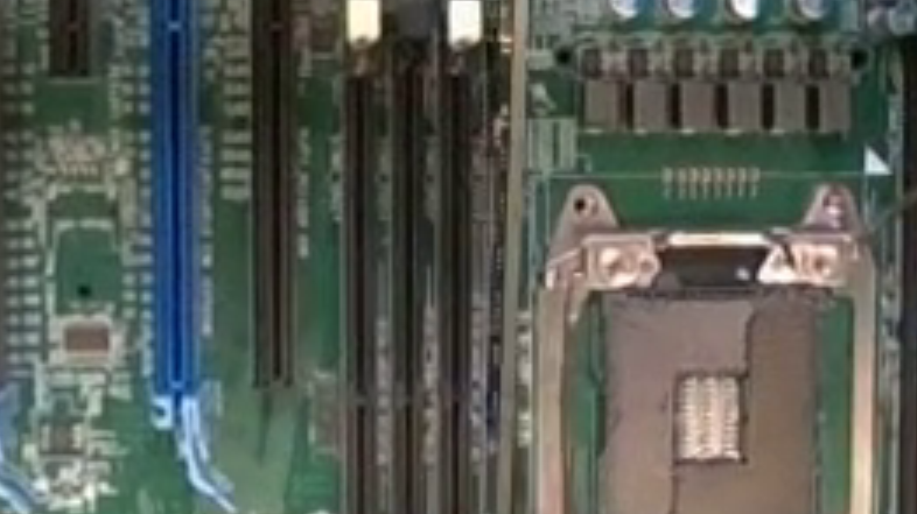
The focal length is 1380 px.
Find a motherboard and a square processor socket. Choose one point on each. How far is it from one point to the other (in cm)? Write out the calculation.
Motherboard: pixel (197, 194), depth ≈ 28.8 cm
Square processor socket: pixel (712, 375), depth ≈ 30.3 cm
Difference across the image ≈ 11.8 cm
Depth difference = 30.3 - 28.8 = 1.5 cm
Straight-line distance = √(difference across the image² + depth difference²) = √(11.8² + 1.5²) = 11.9 cm
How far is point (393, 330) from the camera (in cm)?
29.6
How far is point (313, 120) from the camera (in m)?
0.293
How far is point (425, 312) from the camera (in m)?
0.296
